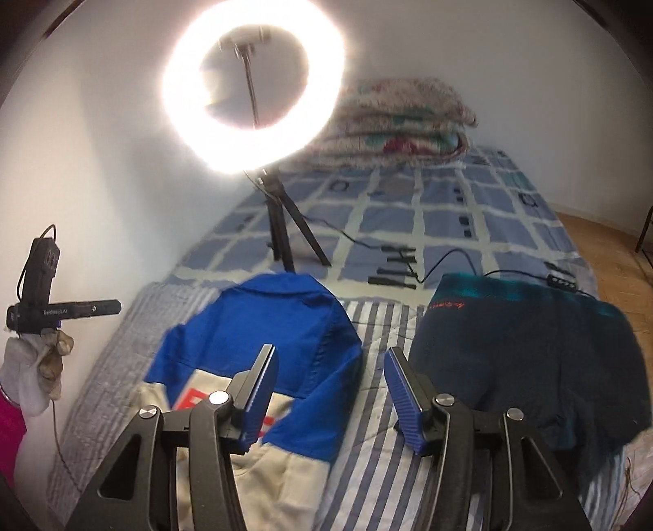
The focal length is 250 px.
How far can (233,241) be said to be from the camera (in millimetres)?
636

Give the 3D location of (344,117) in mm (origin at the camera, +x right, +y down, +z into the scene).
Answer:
(52, -597, 770)

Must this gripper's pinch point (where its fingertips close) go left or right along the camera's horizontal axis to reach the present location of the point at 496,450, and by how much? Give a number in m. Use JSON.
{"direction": "right", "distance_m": 0.051}

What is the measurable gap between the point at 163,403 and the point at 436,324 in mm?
399

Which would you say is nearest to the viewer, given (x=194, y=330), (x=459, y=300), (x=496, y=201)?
(x=459, y=300)

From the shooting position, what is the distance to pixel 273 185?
1.145ft

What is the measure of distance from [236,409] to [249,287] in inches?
15.09

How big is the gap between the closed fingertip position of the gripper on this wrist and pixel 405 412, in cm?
5.8

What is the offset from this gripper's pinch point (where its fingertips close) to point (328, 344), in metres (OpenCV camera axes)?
(-0.003, 0.042, 0.182)

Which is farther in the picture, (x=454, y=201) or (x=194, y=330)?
(x=454, y=201)

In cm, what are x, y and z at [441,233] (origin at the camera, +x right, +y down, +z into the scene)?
(24.8, -10.8, 51.3)

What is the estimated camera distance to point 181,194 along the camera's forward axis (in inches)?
21.54

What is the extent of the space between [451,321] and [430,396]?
0.666 feet

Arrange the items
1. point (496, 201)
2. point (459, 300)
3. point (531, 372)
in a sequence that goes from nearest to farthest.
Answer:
point (531, 372) < point (459, 300) < point (496, 201)

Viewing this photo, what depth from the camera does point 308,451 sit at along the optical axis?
21.0 centimetres

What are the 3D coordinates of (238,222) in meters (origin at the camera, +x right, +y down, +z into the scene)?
(-0.274, -0.178, 0.709)

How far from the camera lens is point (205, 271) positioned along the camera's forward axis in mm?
569

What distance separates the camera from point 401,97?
0.65 meters

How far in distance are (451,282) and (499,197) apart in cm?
53.1

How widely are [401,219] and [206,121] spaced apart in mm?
472

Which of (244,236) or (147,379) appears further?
(244,236)

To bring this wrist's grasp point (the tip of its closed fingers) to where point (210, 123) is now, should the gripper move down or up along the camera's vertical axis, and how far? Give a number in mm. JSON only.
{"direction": "up", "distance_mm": 263}

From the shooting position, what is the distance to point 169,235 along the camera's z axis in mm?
531

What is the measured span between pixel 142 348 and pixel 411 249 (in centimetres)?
60.7

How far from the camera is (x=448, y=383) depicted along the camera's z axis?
0.21m

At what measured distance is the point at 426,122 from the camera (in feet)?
2.20
